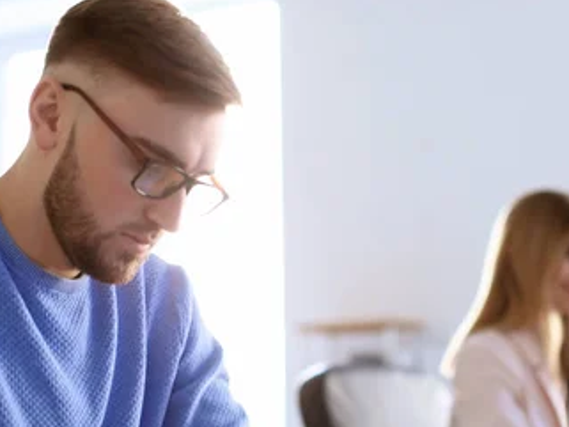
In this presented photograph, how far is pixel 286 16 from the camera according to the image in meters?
4.38

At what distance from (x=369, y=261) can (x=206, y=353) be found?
8.53 feet

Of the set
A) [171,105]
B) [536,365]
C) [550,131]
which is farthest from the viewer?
[550,131]

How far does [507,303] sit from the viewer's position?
2695mm

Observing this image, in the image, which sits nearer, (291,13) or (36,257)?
(36,257)

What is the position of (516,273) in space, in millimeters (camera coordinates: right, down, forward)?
(496, 129, 2696)

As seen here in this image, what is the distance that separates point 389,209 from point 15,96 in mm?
1988

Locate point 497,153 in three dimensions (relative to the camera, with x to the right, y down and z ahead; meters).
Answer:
(0.67, -0.19, 3.98)

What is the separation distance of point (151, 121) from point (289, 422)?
119 inches

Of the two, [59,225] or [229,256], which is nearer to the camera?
[59,225]

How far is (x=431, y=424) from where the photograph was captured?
2674 millimetres

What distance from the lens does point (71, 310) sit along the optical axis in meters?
1.33

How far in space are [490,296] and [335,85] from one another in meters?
1.68

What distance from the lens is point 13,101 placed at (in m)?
5.32

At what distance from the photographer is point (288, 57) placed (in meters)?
4.36

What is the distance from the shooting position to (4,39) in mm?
5341

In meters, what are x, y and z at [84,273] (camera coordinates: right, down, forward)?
(-0.22, 0.07, 1.35)

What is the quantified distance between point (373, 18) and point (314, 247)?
79 cm

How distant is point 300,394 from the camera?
219 cm

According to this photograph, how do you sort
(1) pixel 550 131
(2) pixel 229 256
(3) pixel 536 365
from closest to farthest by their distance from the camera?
(3) pixel 536 365
(1) pixel 550 131
(2) pixel 229 256

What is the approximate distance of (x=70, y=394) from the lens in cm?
129

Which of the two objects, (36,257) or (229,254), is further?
(229,254)

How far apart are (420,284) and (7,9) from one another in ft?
6.98
